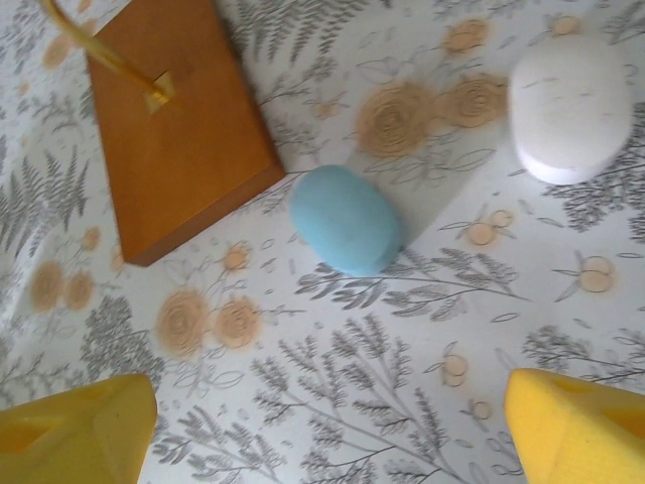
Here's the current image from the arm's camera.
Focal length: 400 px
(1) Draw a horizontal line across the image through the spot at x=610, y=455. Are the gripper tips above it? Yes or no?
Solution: yes
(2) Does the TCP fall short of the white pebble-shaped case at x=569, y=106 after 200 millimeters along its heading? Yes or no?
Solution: no
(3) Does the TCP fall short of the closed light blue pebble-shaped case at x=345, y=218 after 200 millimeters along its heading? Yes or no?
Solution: no
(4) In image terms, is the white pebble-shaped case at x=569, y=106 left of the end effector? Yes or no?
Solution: no
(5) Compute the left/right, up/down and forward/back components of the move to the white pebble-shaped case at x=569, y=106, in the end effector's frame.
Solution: 95 millimeters right, 55 millimeters up, 90 millimeters forward
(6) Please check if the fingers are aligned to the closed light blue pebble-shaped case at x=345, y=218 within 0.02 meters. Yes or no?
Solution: yes
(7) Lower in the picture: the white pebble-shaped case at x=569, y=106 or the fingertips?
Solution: the fingertips
